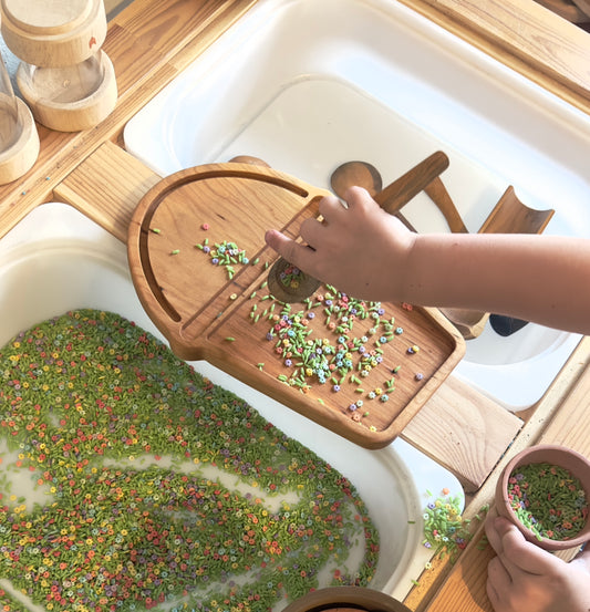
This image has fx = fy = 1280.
Operator: What's the depth of the wooden scoop seen at (383, 199) in this frame (m)? Round it.
Robot: 0.99 metres
Operator: distance from camera to the wooden tray seen at (264, 322) (m)? Round it.
Robot: 1.12 metres
Operator: In this picture, how far from the camera is the spot at (198, 350) (m)? Round it.
Robot: 1.10 metres
Operator: At what distance from the camera does the spot at (461, 449) appear (m)? Round it.
Robot: 1.12 metres
Operator: Report the depth value at the spot at (238, 237). Measure in m. Round it.
Robot: 1.15 metres
Operator: From where this photo was taken, how far away is the spot at (340, 476) (m)? Round it.
Robot: 1.21 metres
Operator: how far is the wooden tray seen at (264, 322) from the wooden scoop seen at (383, 199) in real life
Measure in m. Round it.
Robot: 0.19 metres
